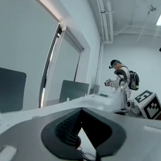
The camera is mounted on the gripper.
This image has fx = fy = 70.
Question: depth of the spot at pixel (103, 96)
Give it in inches.
Answer: I'd say 63.6 inches.

Question: How far away from the viewer does the spot at pixel (97, 101) sit (inches)?
Answer: It's about 40.7 inches away.

Question: How far is the spot at pixel (83, 19) from me, looking through this camera (inches)?
Answer: I'd estimate 34.8 inches.

Question: From the viewpoint of this shot, is the spot at pixel (78, 43) under 33 inches away? Write 1 for yes and 0 for no.
Answer: 0

Question: From the camera's point of view, which is nearer: the spot at pixel (31, 36) or the spot at pixel (84, 84)?
Answer: The spot at pixel (31, 36) is closer to the camera.

